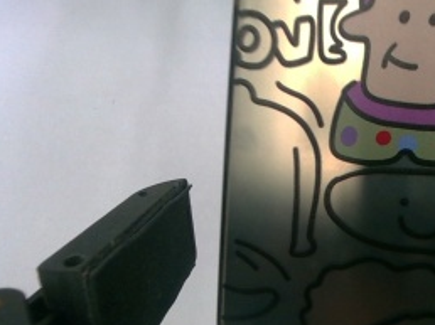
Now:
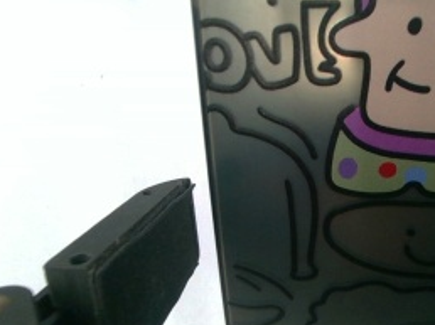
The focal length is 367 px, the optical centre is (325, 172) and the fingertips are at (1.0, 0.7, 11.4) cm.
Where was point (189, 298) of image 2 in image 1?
[186, 297]
